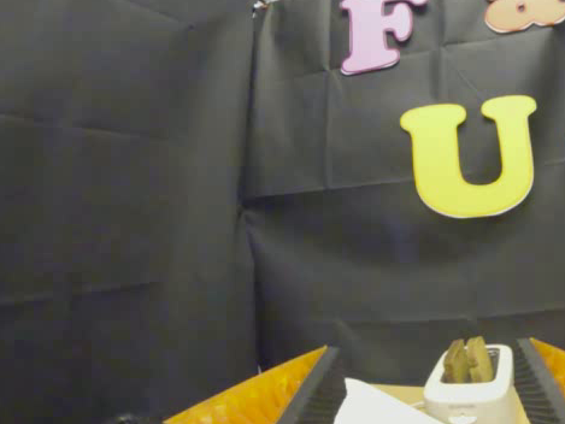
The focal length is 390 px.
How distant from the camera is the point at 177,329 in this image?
38.88 inches

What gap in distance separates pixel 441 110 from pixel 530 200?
352 millimetres

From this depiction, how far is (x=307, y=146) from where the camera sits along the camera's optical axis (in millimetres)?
1133

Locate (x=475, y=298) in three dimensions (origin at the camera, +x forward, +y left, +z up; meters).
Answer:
(0.819, -0.445, -0.247)

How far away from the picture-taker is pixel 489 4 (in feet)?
2.745

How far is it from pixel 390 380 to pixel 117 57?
4.054 ft

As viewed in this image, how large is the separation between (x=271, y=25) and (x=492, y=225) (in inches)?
45.24

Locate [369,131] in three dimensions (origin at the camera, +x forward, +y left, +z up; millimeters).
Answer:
(1019, -233, 251)

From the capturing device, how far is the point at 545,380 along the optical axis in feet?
0.313

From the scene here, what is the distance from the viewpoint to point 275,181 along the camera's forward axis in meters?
1.184

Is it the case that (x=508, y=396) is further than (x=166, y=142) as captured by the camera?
No

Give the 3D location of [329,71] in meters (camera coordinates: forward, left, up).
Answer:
(1.136, -0.126, 0.498)

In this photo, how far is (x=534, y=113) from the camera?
759 millimetres

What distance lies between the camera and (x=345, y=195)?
103.7cm

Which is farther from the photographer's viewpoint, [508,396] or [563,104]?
[563,104]

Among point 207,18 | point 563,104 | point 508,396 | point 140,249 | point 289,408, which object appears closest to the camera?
point 289,408

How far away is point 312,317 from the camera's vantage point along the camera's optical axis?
3.483ft

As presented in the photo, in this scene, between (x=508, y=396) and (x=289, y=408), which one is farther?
(x=508, y=396)

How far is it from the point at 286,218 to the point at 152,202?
39.4cm

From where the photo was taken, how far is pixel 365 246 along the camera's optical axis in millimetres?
988

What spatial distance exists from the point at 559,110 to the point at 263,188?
0.890m

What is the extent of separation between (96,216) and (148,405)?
542mm

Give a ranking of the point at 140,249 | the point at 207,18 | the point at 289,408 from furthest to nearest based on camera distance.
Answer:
1. the point at 207,18
2. the point at 140,249
3. the point at 289,408
